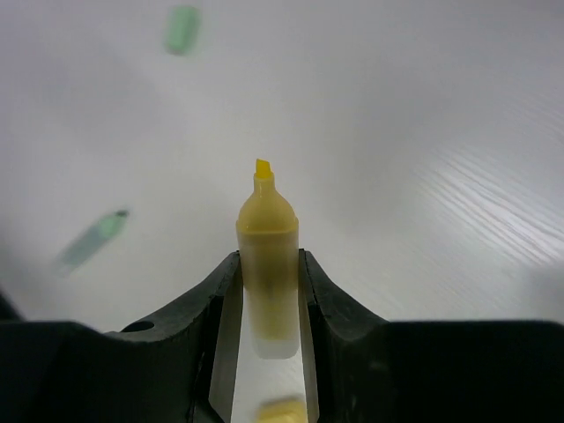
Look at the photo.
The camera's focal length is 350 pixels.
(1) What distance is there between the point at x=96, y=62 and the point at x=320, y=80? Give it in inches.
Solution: 10.1
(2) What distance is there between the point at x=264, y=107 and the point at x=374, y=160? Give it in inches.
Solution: 4.5
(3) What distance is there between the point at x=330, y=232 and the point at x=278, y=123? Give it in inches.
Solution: 4.3
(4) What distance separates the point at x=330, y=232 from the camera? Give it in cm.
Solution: 29.9
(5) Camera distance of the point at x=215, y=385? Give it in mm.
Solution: 80
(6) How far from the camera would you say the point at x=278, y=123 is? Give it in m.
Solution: 0.319
